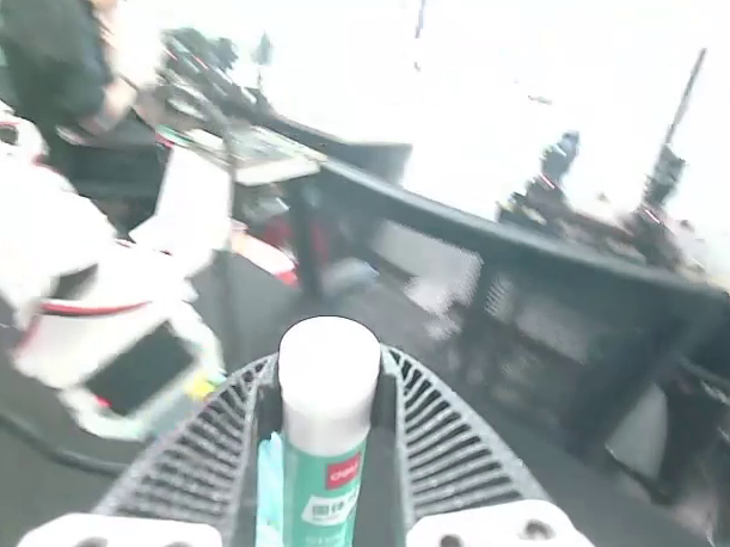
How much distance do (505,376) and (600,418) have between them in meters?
0.101

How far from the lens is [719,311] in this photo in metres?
0.458

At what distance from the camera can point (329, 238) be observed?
0.622 meters

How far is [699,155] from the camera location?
4.261 ft

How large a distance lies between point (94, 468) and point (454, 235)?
13.96 inches

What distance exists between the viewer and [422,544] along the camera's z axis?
73 mm

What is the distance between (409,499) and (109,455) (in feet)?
1.276

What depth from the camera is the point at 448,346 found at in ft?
2.057

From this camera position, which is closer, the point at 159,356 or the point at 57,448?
the point at 159,356

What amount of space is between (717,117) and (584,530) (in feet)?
3.955

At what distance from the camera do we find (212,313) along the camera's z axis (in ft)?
1.990

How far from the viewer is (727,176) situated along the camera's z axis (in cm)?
125.5

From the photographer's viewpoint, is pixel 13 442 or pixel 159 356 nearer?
pixel 159 356

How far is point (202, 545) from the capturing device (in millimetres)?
70

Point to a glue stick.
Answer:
[326, 469]

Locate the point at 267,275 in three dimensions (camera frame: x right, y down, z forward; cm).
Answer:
(-13.0, 0.2, 71.3)

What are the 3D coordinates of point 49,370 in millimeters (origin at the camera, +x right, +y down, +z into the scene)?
(-100, 31, 171)

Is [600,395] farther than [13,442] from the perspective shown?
Yes
